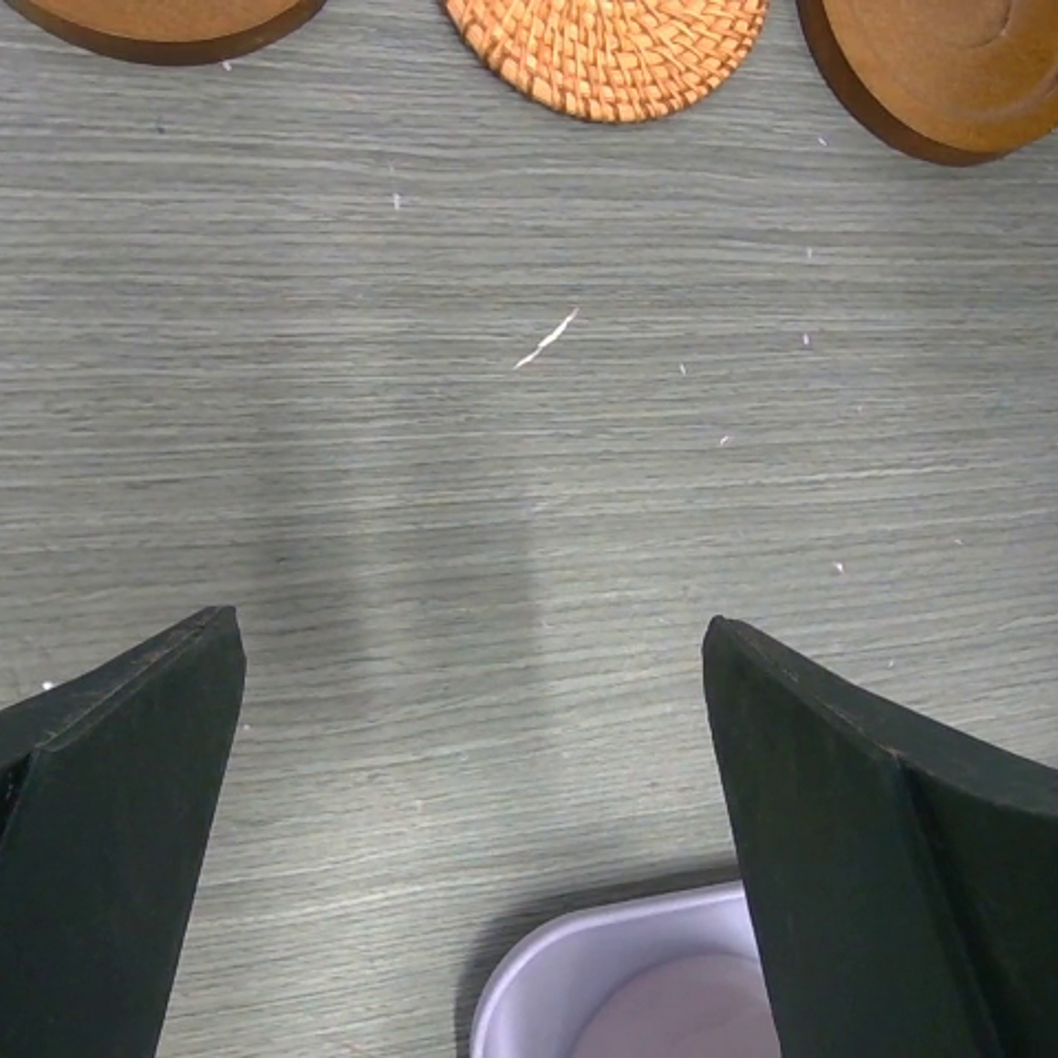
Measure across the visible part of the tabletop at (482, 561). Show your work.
True span: about 25.2 cm
Endpoints: (482, 71), (482, 975)
Span in pixels = 975 - 71 = 904 px
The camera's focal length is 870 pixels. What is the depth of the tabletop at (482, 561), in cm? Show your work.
Distance = focal length * true span / span in pixels = 870 * 25.2 / 904 = 24.3 cm
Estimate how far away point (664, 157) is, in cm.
25.5
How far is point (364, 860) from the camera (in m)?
0.229
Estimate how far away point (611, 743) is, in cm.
24.6
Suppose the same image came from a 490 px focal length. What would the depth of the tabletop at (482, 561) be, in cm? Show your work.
Distance = focal length * true span / span in pixels = 490 * 25.2 / 904 = 13.7 cm
